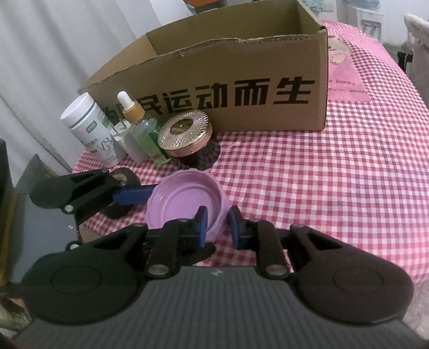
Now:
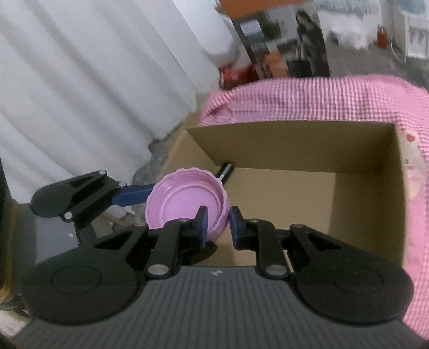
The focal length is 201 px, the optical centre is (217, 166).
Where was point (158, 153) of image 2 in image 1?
hidden
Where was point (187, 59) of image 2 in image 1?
hidden
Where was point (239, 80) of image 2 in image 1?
hidden
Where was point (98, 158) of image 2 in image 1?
[60, 128]
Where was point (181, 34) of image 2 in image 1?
[150, 24]
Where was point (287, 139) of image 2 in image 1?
[218, 23]
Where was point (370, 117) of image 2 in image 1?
hidden
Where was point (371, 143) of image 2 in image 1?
[280, 14]
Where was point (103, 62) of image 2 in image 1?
[78, 40]
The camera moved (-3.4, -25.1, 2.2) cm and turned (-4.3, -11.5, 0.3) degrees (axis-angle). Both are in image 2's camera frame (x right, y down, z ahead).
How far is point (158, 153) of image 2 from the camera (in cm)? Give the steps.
Same point in image 1: hidden, so can't triangulate
Estimated depth ≈ 135.3 cm
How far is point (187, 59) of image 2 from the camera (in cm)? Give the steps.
Same point in image 1: hidden, so can't triangulate
Estimated depth ≈ 130.7 cm
